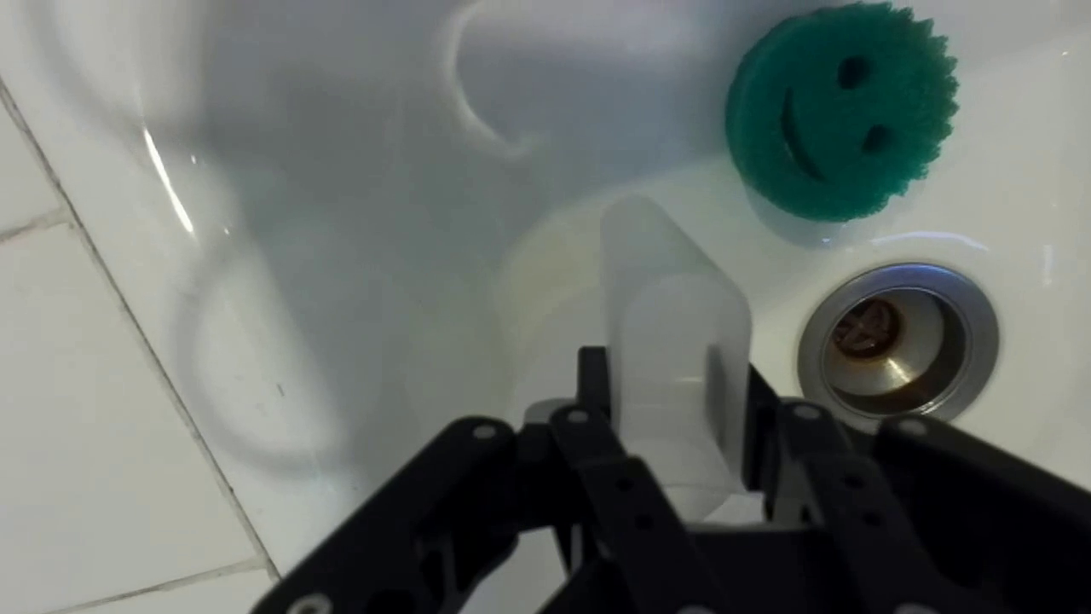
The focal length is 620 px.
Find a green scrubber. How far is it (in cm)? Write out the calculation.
Location: (842, 107)
Opposite edges: (727, 112), (955, 112)
Size in pixels = 955 − 727 = 228 px
Real size ≈ 10.2 cm
Depth = focal length × real size ÷ size in pixels = 620 × 10.2 ÷ 228 = 27.7 cm
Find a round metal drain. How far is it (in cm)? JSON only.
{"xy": [899, 346], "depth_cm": 39.3}
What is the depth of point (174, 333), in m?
0.166
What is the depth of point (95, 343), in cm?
17.0
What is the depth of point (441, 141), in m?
0.326
